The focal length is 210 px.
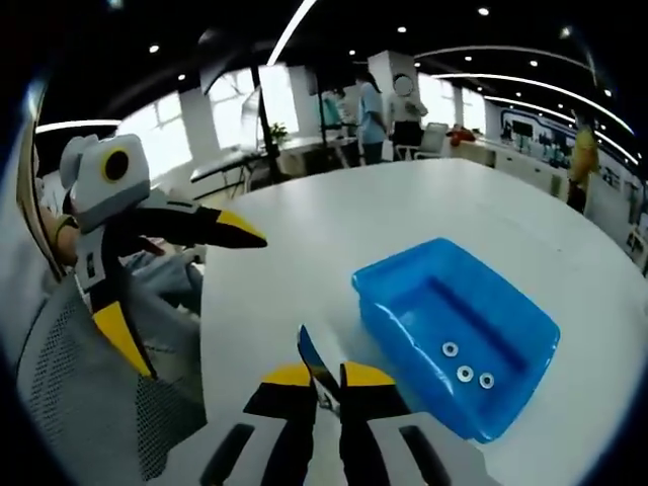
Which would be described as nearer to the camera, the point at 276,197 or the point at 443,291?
the point at 443,291

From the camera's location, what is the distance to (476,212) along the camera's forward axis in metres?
0.366

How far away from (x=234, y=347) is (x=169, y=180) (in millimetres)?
4336

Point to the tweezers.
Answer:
[312,356]

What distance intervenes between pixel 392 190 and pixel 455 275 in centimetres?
34.1

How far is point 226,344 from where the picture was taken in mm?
188

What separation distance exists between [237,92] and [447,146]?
354.1 centimetres

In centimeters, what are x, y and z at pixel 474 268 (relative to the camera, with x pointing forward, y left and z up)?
(17.1, -14.3, -1.0)

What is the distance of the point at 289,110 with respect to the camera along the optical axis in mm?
3248

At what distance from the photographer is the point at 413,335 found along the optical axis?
17.6 cm

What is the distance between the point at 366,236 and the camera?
1.070 ft

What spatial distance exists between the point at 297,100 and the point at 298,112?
25.8cm

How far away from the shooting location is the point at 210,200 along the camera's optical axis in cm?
323.4

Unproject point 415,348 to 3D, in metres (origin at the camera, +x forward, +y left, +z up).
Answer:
(0.121, -0.057, -0.058)

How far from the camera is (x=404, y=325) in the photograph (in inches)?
7.36

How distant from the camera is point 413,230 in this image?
0.328 m

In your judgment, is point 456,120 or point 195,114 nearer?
point 195,114

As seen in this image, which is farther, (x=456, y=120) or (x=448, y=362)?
(x=456, y=120)
